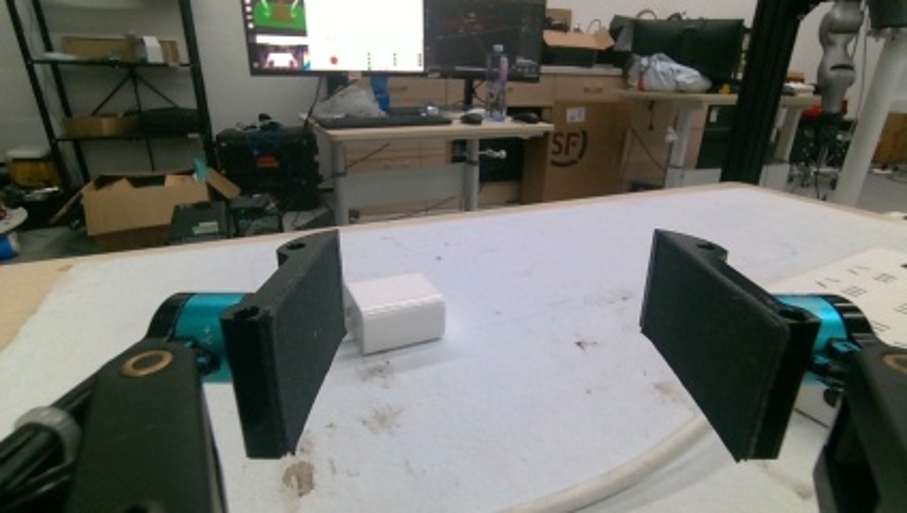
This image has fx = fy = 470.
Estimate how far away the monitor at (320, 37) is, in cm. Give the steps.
Real size ≈ 60.9 cm
Endpoints: (247, 37), (422, 37)
Size in pixels = 422 - 247 = 175 px
Depth = focal length * real size / size in pixels = 470 * 60.9 / 175 = 163.6 cm
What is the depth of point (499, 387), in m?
0.234
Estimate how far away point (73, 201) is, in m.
2.380
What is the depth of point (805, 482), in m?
0.181
